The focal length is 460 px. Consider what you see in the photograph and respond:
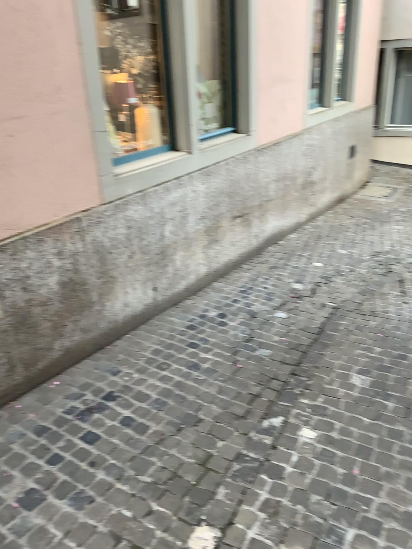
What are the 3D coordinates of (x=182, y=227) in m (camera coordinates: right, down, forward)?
(-0.18, -0.33, 3.64)

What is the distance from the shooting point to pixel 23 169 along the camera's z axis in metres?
2.39

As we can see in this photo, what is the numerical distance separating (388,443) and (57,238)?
2.08m

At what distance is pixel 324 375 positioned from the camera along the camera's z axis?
9.49 feet

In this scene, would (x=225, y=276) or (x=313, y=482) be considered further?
(x=225, y=276)

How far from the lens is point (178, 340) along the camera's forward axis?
329 centimetres

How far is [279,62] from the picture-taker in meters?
4.62

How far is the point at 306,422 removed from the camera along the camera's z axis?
2445 millimetres

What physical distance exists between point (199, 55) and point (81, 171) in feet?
6.88

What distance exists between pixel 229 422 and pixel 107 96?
7.43 feet

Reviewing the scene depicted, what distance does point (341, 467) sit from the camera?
2133mm

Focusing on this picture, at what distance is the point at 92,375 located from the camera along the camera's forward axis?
2838mm

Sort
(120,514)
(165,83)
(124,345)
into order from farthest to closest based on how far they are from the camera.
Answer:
(165,83)
(124,345)
(120,514)

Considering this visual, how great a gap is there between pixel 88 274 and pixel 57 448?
1.05 m

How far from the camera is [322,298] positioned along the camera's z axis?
4074mm

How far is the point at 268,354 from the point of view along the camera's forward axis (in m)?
3.15

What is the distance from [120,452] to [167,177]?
1.97m

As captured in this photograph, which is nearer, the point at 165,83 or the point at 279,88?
the point at 165,83

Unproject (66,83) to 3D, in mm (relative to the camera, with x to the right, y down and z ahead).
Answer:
(-758, -1012, 2508)

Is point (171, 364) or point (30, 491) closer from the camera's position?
point (30, 491)

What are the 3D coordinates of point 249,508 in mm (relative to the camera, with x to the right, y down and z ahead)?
(184, 1006, 1922)

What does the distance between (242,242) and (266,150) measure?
3.27ft

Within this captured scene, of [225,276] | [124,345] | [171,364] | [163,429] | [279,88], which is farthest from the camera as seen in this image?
[279,88]
